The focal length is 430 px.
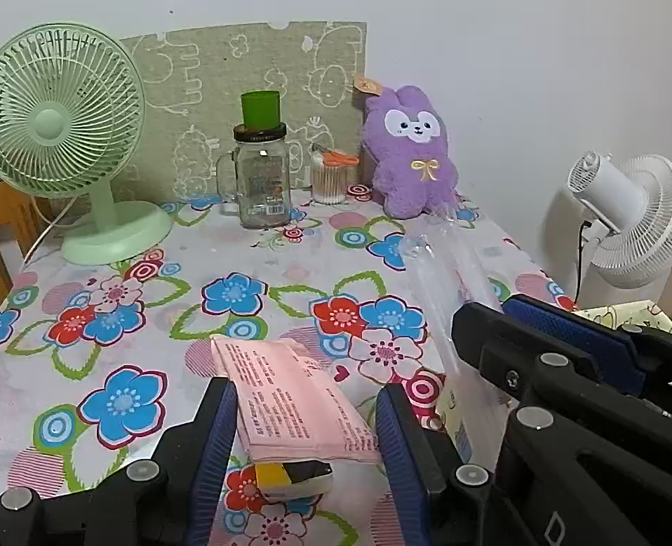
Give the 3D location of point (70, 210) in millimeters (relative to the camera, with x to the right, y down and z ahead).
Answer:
(-460, -112, 646)

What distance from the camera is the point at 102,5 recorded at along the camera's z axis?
19.19 inches

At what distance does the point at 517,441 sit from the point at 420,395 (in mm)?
301

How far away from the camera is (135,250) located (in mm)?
540

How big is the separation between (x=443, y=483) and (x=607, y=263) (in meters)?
0.850

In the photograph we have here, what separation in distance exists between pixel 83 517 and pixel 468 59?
0.796 metres

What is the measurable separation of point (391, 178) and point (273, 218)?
0.592 ft

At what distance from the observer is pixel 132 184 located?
0.655m

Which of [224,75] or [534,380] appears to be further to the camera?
[224,75]

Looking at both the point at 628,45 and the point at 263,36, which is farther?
the point at 628,45

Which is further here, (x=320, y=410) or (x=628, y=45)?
(x=628, y=45)

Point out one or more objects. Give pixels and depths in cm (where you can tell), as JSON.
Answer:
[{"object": "glass jar", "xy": [260, 180]}, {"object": "purple plush bunny", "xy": [410, 159], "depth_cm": 61.1}, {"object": "pink tissue pack", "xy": [270, 385], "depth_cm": 12.9}, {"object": "green desk fan", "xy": [61, 138], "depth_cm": 38.3}, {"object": "swab holder", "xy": [334, 180], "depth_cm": 65.4}, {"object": "flowered tablecloth", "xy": [131, 321], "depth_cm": 42.6}]

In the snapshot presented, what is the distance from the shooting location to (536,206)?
87.4cm

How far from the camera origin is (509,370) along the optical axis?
101 mm

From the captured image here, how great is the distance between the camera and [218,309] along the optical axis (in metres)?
0.446

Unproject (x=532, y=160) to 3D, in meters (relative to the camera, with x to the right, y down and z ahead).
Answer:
(0.409, -0.232, 0.811)

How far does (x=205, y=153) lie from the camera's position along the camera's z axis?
66.3cm

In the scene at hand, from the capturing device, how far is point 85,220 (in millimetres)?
581
